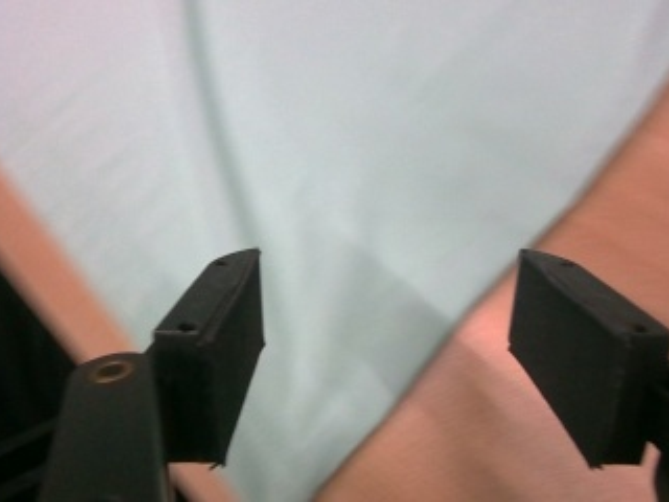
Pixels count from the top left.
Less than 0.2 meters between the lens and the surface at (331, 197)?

yes

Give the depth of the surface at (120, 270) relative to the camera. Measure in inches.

about 6.7 inches

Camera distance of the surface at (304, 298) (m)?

about 0.157 meters

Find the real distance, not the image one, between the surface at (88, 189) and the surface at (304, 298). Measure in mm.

about 103 millimeters

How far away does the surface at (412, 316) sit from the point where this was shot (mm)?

about 150 millimeters

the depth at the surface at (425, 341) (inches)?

about 5.8 inches

